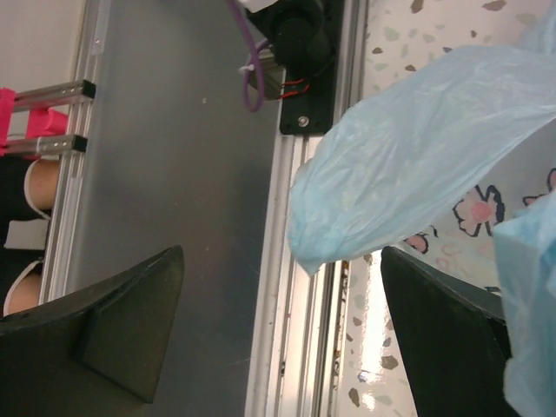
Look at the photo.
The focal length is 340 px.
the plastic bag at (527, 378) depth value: 6.1 centimeters.
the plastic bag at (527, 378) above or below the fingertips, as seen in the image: Below.
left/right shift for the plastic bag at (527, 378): Right: 4.5 centimeters.
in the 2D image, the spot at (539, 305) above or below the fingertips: Below.
